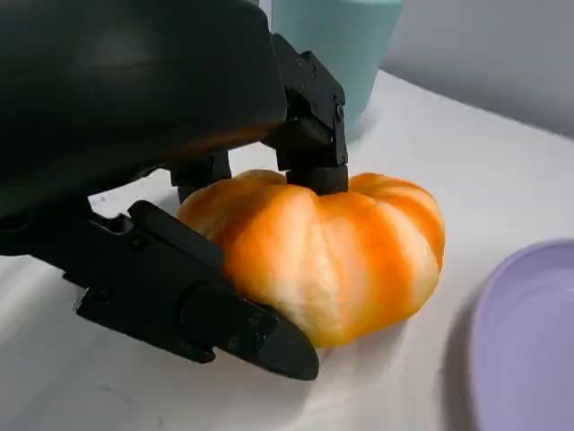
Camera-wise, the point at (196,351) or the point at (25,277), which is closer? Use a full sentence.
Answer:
The nearer to the camera, of the point at (196,351) and the point at (25,277), is the point at (196,351).
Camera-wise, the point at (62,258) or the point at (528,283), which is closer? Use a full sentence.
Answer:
The nearer to the camera, of the point at (62,258) and the point at (528,283), is the point at (62,258).
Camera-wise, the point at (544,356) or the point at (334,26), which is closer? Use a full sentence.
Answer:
The nearer to the camera, of the point at (544,356) and the point at (334,26), is the point at (544,356).
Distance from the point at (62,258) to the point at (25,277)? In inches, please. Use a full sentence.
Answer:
The direct distance between the point at (25,277) and the point at (62,258) works out to 4.4 inches.
